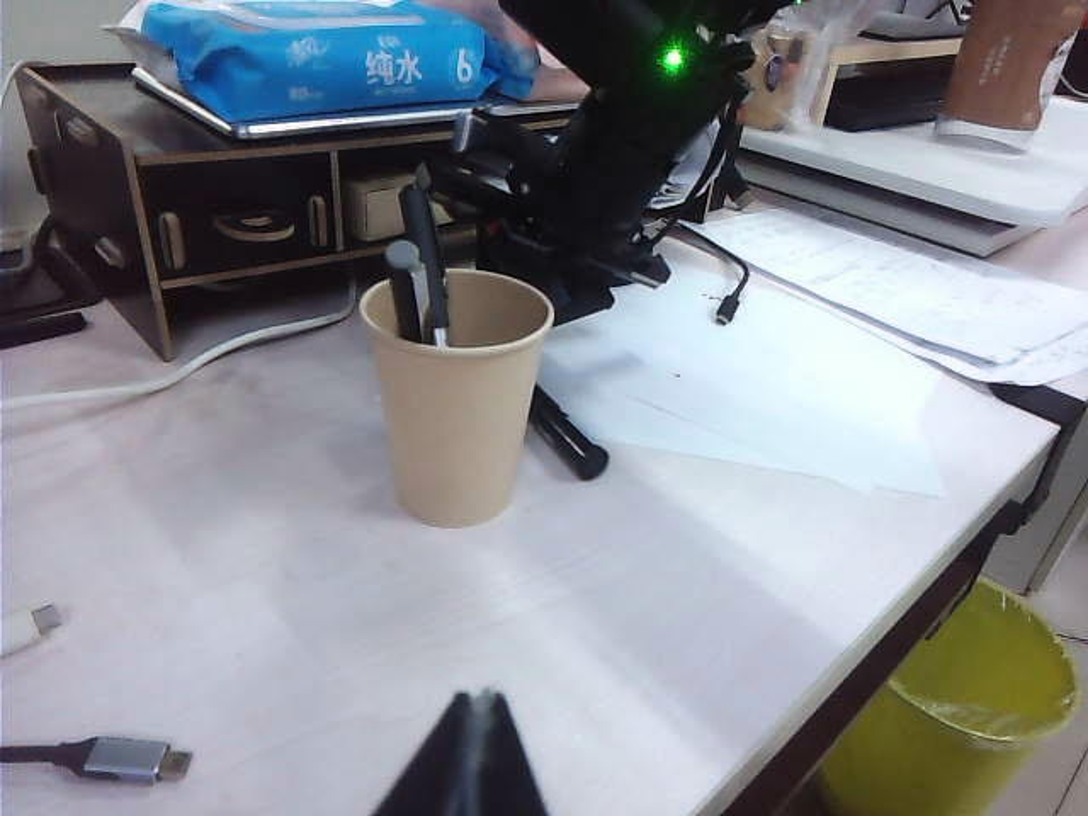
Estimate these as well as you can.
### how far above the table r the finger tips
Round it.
0.14 m.

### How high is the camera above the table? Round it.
0.22 m.

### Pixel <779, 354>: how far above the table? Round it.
0.00 m.

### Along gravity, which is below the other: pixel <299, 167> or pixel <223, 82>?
Pixel <299, 167>.

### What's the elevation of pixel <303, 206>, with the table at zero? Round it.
0.07 m.

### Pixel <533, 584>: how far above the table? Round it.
0.00 m.

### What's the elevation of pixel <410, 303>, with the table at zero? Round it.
0.10 m.

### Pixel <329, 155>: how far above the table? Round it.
0.10 m.

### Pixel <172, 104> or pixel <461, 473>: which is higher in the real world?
Pixel <172, 104>.

